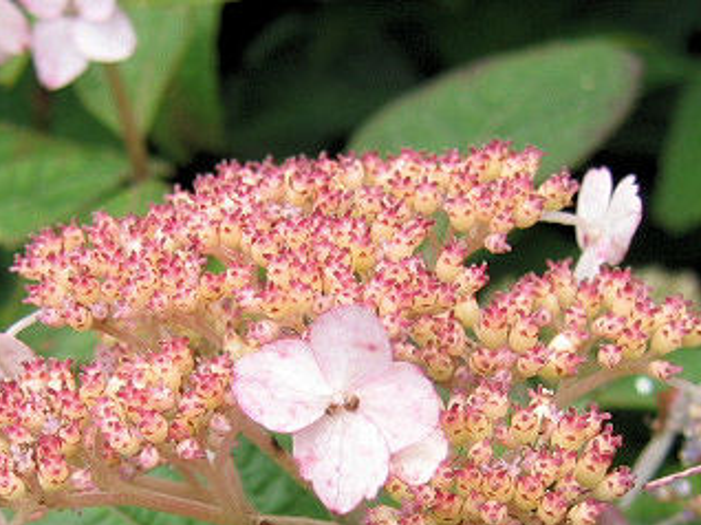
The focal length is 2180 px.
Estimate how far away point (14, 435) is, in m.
0.261
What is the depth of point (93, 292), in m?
0.270
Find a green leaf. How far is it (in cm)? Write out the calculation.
Pixel: (516, 104)
Opposite edges: (353, 135), (638, 82)
Size in pixels = √((638 - 353)² + (135 - 82)²) = 290 px
Actual size ≈ 5.3 cm
Distance = focal length × actual size / size in pixels = 2180 × 5.3 / 290 = 39.8 cm
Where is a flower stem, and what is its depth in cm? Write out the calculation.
Pixel: (128, 122)
Opposite edges: (111, 65), (144, 179)
Size in pixels = √((144 - 111)² + (179 - 65)²) = 119 px
Actual size ≈ 2.2 cm
Distance = focal length × actual size / size in pixels = 2180 × 2.2 / 119 = 40.3 cm
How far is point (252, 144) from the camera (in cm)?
47.0
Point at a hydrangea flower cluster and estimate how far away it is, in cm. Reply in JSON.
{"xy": [285, 296], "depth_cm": 26.1}
